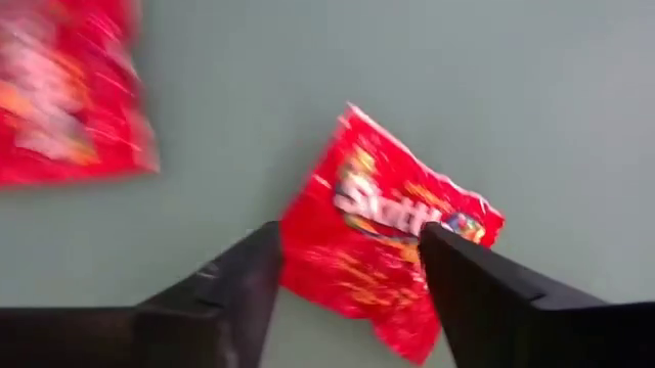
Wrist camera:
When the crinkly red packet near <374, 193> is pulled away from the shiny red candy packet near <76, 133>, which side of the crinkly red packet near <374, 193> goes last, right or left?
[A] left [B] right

A

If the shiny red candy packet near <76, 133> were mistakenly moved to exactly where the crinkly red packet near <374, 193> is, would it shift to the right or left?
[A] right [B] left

A

